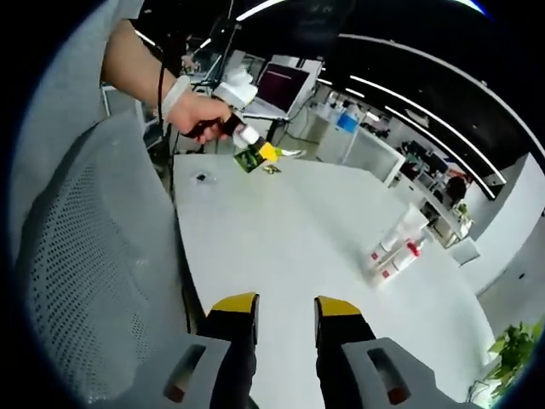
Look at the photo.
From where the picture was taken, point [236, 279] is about 26.2 cm away.
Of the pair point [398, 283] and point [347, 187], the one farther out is point [347, 187].
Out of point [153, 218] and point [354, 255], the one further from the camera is point [354, 255].
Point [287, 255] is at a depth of 33.8 cm.
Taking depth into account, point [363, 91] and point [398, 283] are 610.5 cm apart.
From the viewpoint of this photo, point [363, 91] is 435.9 cm away.
